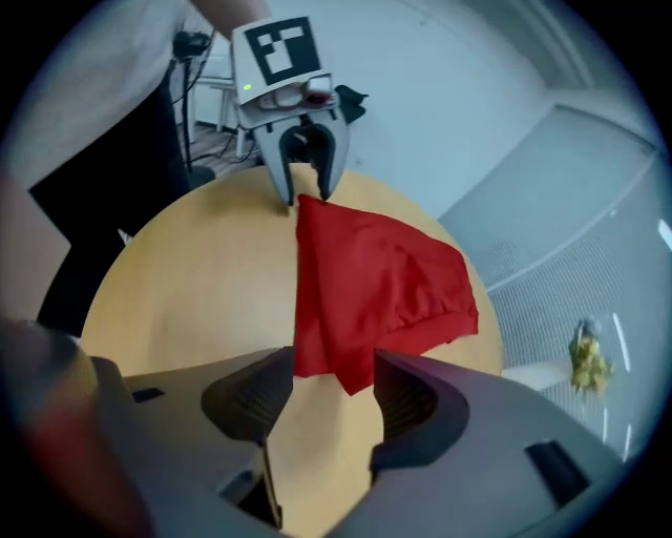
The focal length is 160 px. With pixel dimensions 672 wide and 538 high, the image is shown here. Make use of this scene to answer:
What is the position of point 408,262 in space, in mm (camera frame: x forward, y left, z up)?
(244, -126, 14)

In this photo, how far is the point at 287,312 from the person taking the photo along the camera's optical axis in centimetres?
15.0

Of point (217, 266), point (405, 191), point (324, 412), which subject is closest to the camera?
point (324, 412)

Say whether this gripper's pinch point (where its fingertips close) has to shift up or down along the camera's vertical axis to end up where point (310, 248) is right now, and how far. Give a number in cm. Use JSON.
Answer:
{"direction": "up", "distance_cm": 8.0}

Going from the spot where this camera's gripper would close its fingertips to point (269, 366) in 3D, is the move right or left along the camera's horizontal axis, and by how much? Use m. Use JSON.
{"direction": "left", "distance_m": 0.024}

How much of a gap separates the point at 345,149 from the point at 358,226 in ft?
0.345

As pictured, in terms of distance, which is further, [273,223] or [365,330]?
[273,223]

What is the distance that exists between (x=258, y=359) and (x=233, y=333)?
6.8 cm

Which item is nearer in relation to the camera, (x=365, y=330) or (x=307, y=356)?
(x=307, y=356)

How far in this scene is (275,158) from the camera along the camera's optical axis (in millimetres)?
146

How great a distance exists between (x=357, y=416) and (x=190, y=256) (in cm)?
23.2

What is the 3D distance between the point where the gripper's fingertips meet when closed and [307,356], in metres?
0.039

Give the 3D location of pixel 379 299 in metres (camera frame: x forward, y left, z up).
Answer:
(0.182, -0.056, -0.035)

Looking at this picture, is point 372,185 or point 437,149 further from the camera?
point 437,149

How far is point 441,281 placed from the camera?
257 millimetres

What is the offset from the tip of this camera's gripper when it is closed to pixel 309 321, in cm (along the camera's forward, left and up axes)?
(4.4, 1.6, 0.4)

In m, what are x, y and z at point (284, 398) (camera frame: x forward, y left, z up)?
(0.081, 0.030, -0.080)

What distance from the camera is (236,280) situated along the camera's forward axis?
5.57 inches

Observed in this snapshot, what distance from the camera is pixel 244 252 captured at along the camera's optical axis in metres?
0.157

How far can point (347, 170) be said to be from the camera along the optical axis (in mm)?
367

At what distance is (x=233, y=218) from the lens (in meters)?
0.169

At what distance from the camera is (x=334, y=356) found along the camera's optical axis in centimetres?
13.6

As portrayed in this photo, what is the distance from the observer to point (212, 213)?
0.521 ft

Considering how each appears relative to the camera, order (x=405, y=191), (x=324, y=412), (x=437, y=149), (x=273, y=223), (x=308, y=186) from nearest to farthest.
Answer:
(x=324, y=412) < (x=273, y=223) < (x=308, y=186) < (x=437, y=149) < (x=405, y=191)

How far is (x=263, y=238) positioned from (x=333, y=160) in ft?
0.416

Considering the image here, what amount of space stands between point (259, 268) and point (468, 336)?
1.424 feet

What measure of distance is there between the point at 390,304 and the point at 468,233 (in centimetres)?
154.6
